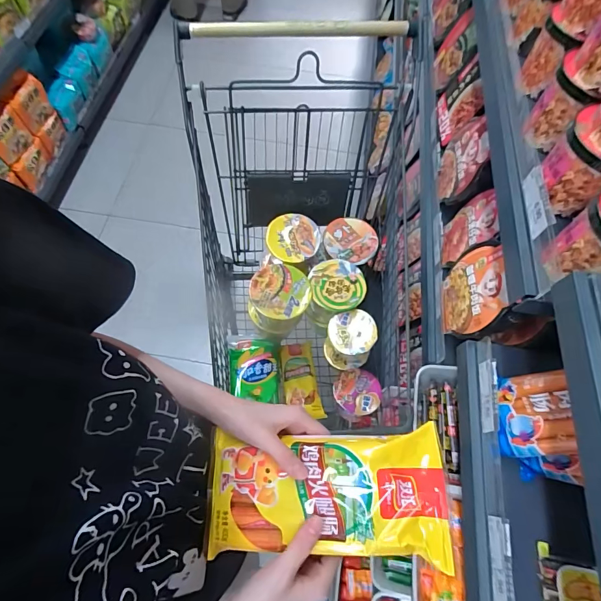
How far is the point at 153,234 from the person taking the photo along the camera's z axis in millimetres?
1652

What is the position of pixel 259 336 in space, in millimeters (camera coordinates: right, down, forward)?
(-116, 94, 988)

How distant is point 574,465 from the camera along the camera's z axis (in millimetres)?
480

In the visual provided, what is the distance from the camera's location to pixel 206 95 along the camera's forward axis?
764 mm

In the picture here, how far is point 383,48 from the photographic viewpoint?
2.01m

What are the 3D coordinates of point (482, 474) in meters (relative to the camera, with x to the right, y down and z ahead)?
(0.252, 0.244, 0.541)

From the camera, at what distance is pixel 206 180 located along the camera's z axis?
2.965 ft

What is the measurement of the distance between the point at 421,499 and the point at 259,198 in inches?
30.47

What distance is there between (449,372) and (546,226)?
350mm

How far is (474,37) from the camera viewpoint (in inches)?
38.33

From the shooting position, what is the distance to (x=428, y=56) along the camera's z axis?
1.16 metres

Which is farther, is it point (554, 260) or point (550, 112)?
point (550, 112)

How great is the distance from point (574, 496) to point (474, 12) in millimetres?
1100

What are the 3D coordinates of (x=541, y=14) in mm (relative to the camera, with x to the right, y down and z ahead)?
(383, -461, 618)

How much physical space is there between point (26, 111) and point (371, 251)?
1.43 meters

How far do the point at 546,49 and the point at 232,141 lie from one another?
586 millimetres

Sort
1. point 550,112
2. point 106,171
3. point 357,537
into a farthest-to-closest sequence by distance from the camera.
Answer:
point 106,171 → point 550,112 → point 357,537

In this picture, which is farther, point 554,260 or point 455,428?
point 455,428

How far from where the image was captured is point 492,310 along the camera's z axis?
2.044ft

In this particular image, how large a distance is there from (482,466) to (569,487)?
98 millimetres

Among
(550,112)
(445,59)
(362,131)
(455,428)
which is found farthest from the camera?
(445,59)

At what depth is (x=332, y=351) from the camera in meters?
0.91
